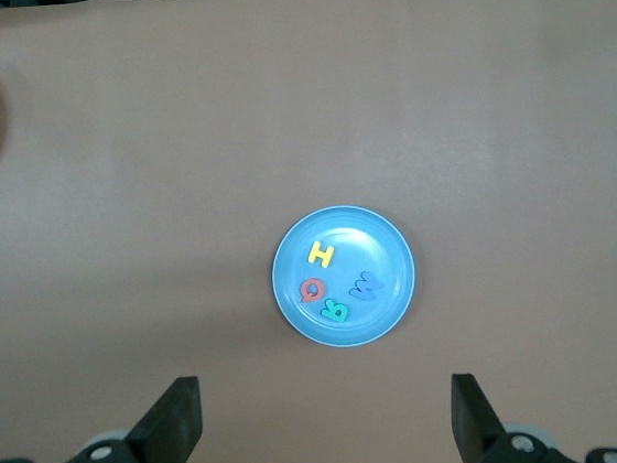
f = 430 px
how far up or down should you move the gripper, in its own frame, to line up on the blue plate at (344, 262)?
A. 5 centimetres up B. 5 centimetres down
B.
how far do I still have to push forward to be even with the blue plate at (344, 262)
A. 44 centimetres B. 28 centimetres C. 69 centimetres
A.
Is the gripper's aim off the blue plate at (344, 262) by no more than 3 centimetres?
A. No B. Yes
A.
